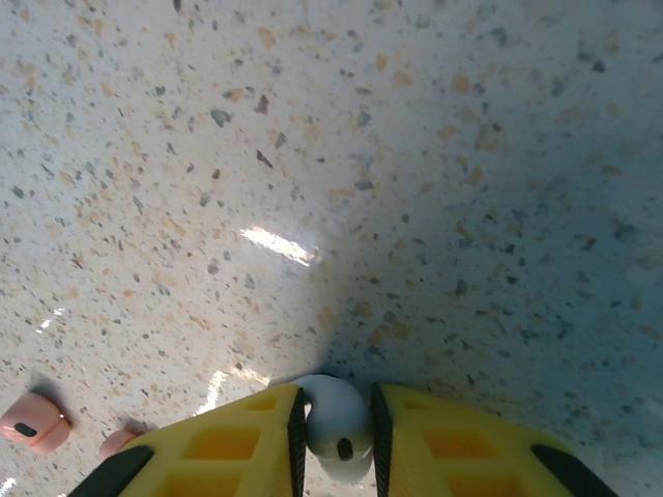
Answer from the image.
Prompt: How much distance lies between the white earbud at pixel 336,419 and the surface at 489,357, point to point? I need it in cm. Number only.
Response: 3.2

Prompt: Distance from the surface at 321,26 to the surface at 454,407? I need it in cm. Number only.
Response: 7.1

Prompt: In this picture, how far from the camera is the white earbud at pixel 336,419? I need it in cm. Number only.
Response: 8.0

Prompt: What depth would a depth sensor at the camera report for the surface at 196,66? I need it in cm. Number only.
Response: 7.7

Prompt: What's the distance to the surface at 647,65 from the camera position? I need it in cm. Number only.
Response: 5.5

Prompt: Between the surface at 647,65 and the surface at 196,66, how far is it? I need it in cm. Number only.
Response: 7.3

